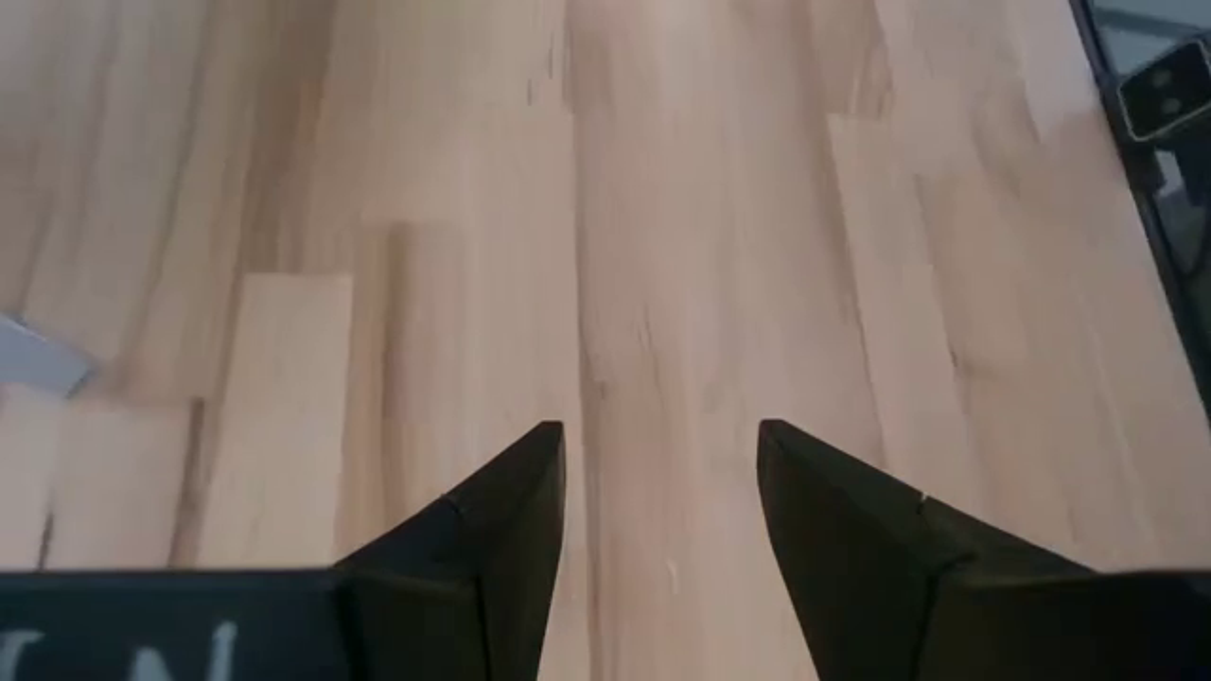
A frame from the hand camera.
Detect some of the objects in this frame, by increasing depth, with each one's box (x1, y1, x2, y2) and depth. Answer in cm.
- gray metal object: [0, 316, 91, 397], 21.7 cm
- black electronic device: [1116, 36, 1211, 148], 34.3 cm

